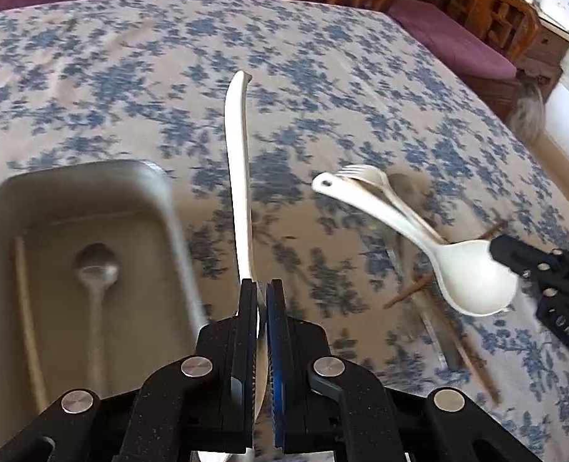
What's the camera depth reading for pixel (491, 185), in centimeters? Approx. 41.7cm
From where this photo was taken, how far away is pixel (268, 434), in centimeters? Approx. 20.7cm
From the camera, how far is pixel (341, 170), in centimeters? Approx. 35.8cm
Is it the case that pixel (295, 244) lies farther from the camera than pixel (129, 442)? True or false? True
Depth estimate for pixel (463, 96), please. (Unit: centimeters) Approx. 55.5cm
How far away from the viewer does pixel (512, 72) sit, in centimeters? Approx. 104.4cm
